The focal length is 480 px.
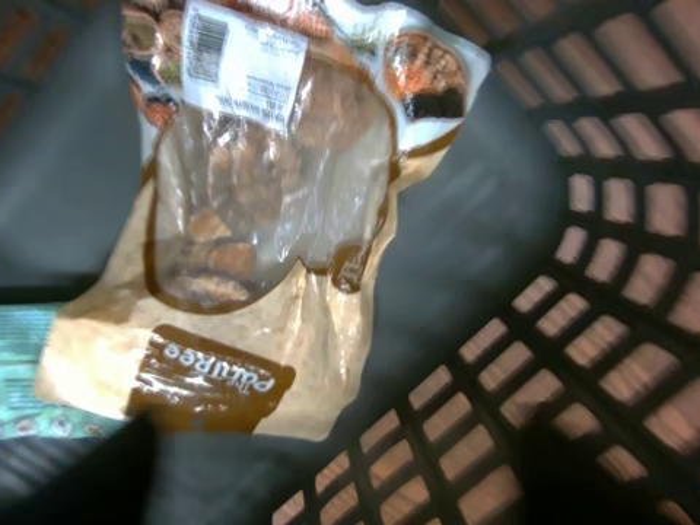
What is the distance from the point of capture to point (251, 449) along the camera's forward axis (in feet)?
0.905

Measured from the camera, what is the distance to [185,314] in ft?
0.684

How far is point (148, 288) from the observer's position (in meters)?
0.209

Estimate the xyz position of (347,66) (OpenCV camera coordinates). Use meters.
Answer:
(-0.001, -0.079, 0.190)

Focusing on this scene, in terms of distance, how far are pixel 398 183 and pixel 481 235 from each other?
2.35 inches

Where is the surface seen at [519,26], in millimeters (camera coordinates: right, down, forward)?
(61, -85, 175)

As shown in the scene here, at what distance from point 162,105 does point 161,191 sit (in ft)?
0.121

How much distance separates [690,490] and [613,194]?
115mm

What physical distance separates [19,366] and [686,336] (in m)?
0.279

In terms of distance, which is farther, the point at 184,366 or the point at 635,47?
the point at 184,366

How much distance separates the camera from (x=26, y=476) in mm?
265

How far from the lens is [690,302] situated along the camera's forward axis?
0.164 meters

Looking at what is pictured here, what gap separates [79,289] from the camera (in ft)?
0.772

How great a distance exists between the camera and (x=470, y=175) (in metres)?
0.238

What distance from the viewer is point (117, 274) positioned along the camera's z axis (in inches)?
8.36

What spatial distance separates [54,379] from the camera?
20.1cm

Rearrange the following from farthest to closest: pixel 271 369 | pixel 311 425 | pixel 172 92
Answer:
pixel 311 425 > pixel 271 369 > pixel 172 92

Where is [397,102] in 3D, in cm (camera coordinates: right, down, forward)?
(1.9, -6.6, 19.8)

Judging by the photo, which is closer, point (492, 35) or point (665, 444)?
point (665, 444)

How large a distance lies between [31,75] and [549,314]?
245 millimetres

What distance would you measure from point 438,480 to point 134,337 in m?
0.142

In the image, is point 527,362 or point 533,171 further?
point 533,171

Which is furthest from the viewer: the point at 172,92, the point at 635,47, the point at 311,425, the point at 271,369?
the point at 311,425
